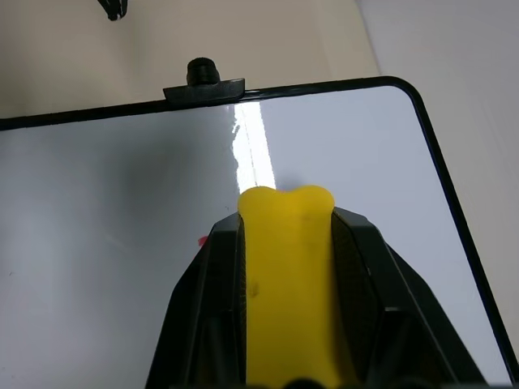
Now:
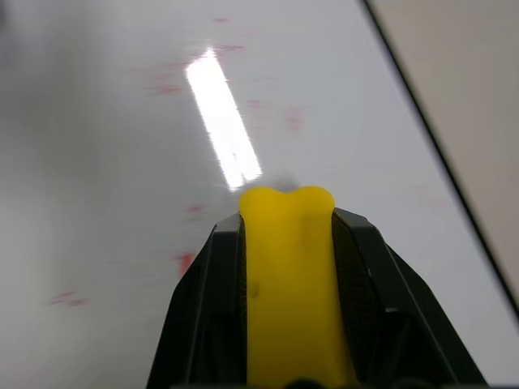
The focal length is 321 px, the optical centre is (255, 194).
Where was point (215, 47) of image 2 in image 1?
hidden
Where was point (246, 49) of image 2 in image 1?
hidden
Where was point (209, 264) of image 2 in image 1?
on the gripper
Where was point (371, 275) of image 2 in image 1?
on the gripper
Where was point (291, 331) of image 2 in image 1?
moved
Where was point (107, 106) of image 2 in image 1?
[157, 275]
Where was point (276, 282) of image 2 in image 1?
moved
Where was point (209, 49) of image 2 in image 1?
hidden
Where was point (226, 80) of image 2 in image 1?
hidden
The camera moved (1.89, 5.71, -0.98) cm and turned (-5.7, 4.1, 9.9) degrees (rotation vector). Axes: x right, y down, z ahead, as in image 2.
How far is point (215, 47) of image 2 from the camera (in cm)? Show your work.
In image 1: hidden, so can't triangulate
Depth ≈ 13.2 cm
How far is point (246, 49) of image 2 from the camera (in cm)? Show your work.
In image 1: hidden, so can't triangulate
Depth ≈ 13.3 cm
